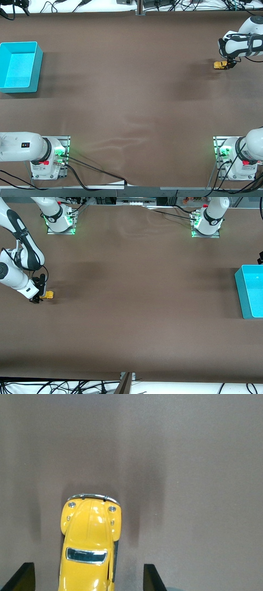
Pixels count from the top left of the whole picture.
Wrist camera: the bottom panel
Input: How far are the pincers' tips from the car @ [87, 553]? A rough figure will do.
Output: approx. 0.02 m
